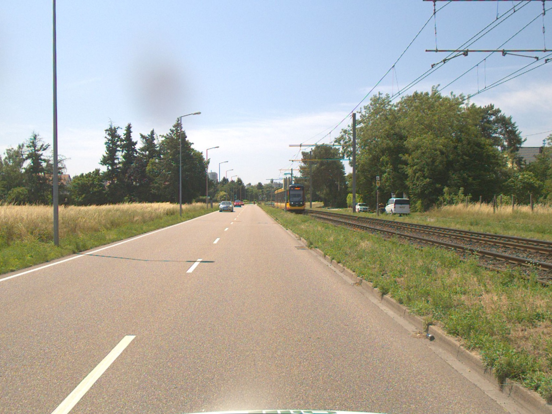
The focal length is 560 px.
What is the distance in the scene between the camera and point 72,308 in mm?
7955

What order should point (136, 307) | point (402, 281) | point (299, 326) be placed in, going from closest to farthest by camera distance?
point (299, 326) → point (136, 307) → point (402, 281)

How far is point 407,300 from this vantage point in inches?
315

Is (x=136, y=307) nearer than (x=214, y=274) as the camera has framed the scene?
Yes

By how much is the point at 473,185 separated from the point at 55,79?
4800 cm

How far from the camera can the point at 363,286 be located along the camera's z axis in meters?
10.5

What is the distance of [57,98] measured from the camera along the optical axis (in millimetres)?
17273

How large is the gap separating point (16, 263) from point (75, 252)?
3.91 m

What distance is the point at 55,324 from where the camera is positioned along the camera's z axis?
271 inches

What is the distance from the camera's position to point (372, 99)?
7955cm

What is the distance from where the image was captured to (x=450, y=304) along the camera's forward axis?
23.6ft

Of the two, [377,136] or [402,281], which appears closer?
[402,281]

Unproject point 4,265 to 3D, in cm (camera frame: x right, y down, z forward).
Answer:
(-610, 126, 1236)

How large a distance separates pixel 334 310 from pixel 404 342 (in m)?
1.89

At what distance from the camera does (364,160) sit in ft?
253

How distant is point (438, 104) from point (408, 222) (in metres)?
24.9

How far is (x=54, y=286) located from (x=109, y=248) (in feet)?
27.7

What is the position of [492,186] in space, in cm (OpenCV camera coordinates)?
(2277, -202, 5908)

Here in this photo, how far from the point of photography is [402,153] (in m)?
69.0

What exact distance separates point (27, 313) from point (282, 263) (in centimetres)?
762

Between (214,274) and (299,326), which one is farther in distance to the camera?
(214,274)

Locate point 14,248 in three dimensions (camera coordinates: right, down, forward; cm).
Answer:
(-704, 108, 1482)

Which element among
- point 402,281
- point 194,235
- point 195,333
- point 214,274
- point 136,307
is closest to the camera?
point 195,333
